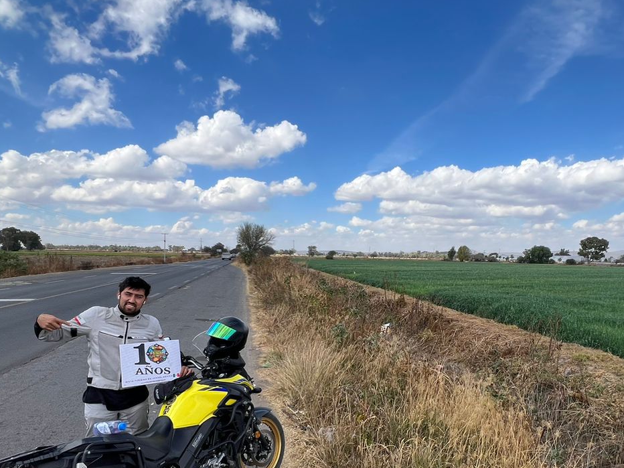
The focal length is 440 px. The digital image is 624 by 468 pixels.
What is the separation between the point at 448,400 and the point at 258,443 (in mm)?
1799

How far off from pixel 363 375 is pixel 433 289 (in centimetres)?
1594

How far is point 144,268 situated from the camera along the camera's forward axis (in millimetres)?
48634

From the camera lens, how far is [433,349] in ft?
24.5

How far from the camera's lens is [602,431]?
405 centimetres

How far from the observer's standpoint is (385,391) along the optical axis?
438 centimetres

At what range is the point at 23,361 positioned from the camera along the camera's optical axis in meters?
7.51

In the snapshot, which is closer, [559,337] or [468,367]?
[468,367]

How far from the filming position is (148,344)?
316 centimetres

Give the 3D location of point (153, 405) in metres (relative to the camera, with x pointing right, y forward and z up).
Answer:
(-1.84, 5.26, -2.08)

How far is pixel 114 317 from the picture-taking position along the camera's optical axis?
3335 millimetres

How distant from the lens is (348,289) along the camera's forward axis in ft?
48.7

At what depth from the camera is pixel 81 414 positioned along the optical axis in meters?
4.97

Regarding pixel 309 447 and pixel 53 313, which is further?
pixel 53 313

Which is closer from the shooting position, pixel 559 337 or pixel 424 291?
pixel 559 337

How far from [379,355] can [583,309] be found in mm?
10567

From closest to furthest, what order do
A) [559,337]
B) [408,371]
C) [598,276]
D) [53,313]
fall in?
[408,371]
[559,337]
[53,313]
[598,276]

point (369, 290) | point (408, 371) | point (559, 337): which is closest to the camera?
point (408, 371)

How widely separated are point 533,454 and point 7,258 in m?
35.9

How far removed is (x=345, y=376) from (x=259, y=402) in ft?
3.92

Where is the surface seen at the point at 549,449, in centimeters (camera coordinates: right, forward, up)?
(197, 320, -180)

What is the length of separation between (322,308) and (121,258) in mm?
67276

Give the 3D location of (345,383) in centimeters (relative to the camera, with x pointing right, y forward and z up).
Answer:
(41, 488, -177)
